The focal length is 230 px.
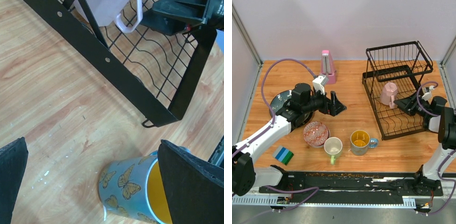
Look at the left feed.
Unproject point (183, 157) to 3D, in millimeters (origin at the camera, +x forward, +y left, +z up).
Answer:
(111, -34, -22)

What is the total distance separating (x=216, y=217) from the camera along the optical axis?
3.19 inches

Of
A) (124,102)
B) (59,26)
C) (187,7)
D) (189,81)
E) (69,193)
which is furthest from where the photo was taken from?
(189,81)

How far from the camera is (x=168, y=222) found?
10.25 inches

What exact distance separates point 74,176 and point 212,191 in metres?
0.27

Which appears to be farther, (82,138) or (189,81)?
(189,81)

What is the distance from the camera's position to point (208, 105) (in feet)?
1.83

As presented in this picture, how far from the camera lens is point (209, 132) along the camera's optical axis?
1.749 ft

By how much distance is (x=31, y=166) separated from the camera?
303 mm

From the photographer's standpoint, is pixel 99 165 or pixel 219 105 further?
pixel 219 105

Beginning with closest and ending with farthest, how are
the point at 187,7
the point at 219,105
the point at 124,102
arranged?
the point at 187,7 → the point at 124,102 → the point at 219,105

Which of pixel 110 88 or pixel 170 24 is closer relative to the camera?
pixel 110 88

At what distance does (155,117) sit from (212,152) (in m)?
0.21

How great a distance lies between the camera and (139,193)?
26.3cm

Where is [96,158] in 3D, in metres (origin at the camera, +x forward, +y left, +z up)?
(0.360, 0.025, -0.074)

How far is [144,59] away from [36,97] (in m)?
0.25

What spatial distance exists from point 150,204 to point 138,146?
0.15 metres

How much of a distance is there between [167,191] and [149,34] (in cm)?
43.8

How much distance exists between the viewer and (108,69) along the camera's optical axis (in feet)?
1.21

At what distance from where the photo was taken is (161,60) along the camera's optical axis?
0.51 m

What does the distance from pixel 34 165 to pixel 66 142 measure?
58 millimetres

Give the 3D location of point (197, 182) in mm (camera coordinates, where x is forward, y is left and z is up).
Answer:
(95, -35, -29)

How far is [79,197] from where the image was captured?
32.8 cm
